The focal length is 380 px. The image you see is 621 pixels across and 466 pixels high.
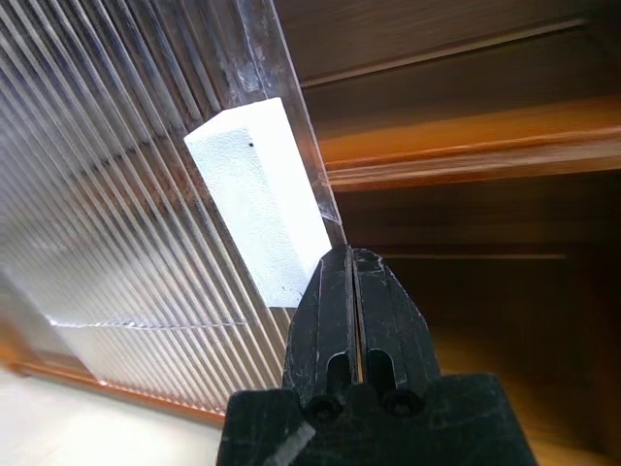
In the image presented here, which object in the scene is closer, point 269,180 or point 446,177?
point 269,180

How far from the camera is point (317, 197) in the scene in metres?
0.113

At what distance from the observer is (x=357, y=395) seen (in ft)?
0.206

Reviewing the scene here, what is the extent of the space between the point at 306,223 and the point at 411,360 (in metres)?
0.052

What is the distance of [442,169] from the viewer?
0.734 feet

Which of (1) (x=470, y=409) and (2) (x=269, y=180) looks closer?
(1) (x=470, y=409)

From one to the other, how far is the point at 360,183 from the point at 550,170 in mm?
105

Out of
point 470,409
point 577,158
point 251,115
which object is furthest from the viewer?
point 577,158

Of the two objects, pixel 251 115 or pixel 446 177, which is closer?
pixel 251 115

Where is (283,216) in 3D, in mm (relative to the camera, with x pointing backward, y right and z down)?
(-104, -6, -4)

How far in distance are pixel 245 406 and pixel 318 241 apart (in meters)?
0.059

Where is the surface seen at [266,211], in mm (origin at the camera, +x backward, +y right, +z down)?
(-104, -11, -6)

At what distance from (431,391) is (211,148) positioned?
0.253ft

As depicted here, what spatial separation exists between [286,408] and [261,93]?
8.2 cm

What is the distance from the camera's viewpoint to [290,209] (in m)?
0.105

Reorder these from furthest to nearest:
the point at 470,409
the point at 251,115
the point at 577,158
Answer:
the point at 577,158
the point at 251,115
the point at 470,409

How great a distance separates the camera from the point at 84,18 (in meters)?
0.132

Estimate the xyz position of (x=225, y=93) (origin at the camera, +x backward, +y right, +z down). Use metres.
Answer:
(-0.112, -0.024, -0.041)

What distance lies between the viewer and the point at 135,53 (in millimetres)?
127

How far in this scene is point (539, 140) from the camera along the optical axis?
20.2cm

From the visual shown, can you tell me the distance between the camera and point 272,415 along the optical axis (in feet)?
0.199

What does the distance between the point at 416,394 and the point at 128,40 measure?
0.441 ft

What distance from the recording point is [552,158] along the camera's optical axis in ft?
0.653
